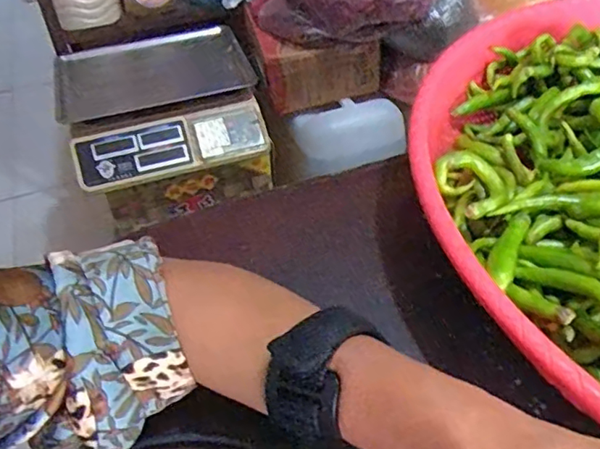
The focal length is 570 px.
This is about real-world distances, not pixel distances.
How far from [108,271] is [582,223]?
0.27m

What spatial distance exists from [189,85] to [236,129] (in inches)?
8.42

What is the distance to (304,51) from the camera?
993 mm

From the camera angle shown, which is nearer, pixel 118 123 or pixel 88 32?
pixel 118 123

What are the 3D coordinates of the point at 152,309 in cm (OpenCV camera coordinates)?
(-7.0, 4.0, 26.7)

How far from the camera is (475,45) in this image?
48.0cm

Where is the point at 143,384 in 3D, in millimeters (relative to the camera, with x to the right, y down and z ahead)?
(-74, 76, 270)

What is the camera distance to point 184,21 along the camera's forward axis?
1.15 m

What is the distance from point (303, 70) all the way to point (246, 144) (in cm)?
18.8

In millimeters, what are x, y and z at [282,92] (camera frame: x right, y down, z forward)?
(-33, -243, 1040)

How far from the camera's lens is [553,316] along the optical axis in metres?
0.30

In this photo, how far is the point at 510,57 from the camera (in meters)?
0.51

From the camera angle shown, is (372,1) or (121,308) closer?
(121,308)

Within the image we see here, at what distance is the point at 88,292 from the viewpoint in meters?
0.26

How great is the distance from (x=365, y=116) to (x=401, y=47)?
0.455ft

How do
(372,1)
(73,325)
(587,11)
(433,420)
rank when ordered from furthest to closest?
(372,1) > (587,11) > (73,325) > (433,420)

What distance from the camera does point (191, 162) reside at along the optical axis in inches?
36.67

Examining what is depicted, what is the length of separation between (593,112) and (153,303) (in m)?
0.34

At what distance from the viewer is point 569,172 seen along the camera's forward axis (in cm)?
36.3

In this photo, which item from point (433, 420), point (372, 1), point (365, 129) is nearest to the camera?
point (433, 420)

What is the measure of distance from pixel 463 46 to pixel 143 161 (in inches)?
23.67

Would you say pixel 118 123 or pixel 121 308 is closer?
pixel 121 308

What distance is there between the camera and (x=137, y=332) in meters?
0.26
